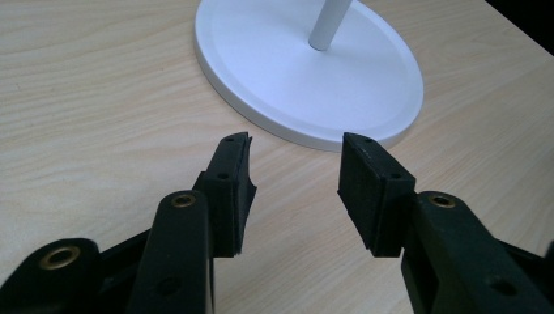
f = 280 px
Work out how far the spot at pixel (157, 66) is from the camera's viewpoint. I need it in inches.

8.0

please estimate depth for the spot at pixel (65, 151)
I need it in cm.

15.5

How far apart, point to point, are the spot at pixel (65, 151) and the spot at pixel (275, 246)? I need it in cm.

12.7

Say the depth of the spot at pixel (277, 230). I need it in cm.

16.5

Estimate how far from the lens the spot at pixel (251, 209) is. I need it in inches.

6.6

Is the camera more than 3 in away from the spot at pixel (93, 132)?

Yes

